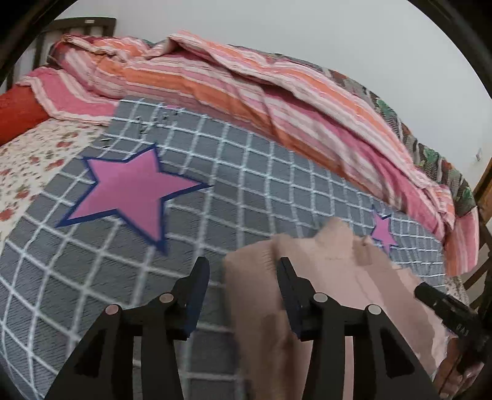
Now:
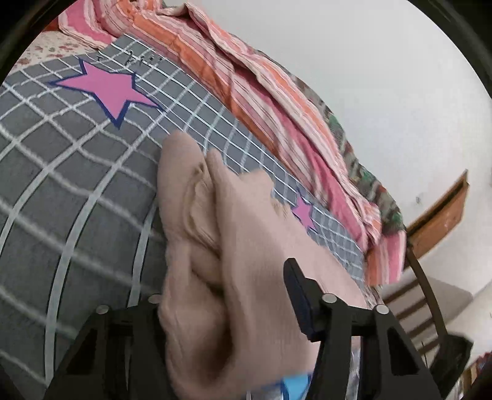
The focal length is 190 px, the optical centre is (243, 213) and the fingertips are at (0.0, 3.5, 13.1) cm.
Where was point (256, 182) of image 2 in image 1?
[336, 244]
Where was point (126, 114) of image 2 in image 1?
[166, 224]
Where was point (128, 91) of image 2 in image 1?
[156, 180]
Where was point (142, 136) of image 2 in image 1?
[197, 252]
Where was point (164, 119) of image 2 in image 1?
[213, 201]
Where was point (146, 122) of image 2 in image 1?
[194, 223]
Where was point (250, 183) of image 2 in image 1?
[329, 247]
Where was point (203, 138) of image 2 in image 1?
[262, 197]
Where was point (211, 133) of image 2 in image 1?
[270, 183]
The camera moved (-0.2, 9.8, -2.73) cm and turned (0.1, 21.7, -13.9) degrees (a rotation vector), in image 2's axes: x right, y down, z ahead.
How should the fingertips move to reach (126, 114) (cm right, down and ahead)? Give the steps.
Match in image 1: (166, 224)
Lens distortion: too large to triangulate
Estimated depth: about 16.1 cm
Right of the camera: about -13.1 cm
Down from the camera: about -11.2 cm
Offset = (right, down, depth) - fingertips = (-13.1, -11.2, 16.1) - (0.0, 3.5, 13.1) = (-13.1, -14.7, 3.0) cm
If I closed now, would that point be between the fingertips? no
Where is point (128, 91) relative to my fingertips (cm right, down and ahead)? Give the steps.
Match in image 1: (156, 180)
Lens distortion: too large to triangulate
Estimated depth: about 18.8 cm
Right of the camera: about -16.1 cm
Down from the camera: about -17.2 cm
Offset = (right, down, depth) - fingertips = (-16.1, -17.2, 18.8) - (0.0, 3.5, 13.1) = (-16.1, -20.7, 5.7) cm
If I closed now, would that point be between the fingertips? no
